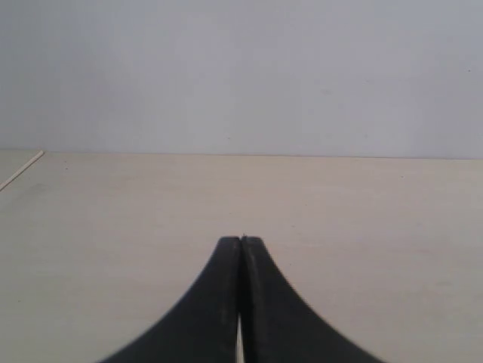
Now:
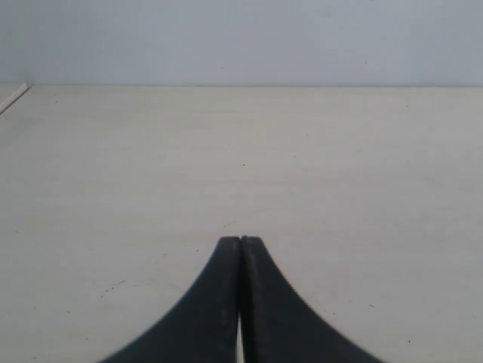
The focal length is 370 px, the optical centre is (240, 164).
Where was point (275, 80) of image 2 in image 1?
[280, 151]
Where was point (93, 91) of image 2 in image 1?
[107, 158]
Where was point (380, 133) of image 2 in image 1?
[382, 205]
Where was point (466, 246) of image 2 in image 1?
[471, 326]
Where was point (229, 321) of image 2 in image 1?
on the gripper
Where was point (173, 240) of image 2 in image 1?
hidden
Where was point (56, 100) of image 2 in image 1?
[70, 168]
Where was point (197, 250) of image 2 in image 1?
hidden
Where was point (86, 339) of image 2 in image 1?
out of view
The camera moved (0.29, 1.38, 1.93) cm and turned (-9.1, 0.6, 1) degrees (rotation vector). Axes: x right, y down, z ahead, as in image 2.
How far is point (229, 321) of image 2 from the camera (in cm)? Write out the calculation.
Same point in image 1: it moves with the camera, so can't triangulate
Estimated depth ≈ 7.2 cm
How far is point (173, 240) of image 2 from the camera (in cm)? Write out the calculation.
Same point in image 1: hidden, so can't triangulate
Estimated depth ≈ 36.6 cm
